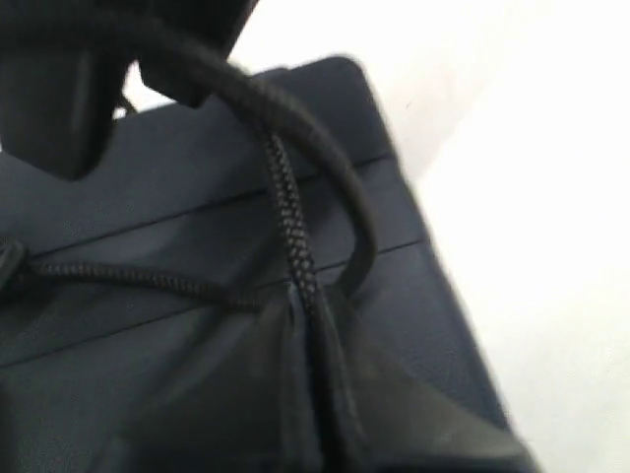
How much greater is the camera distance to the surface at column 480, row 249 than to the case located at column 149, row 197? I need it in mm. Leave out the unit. 38
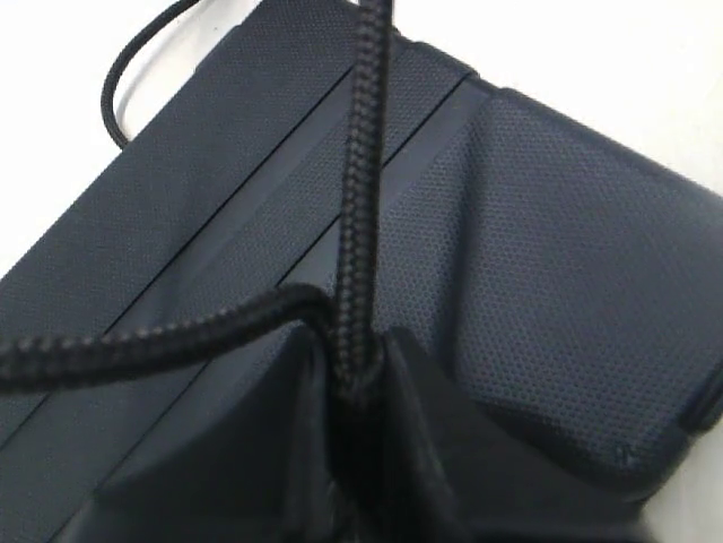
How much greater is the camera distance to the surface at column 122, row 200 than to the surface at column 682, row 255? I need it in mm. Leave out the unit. 72
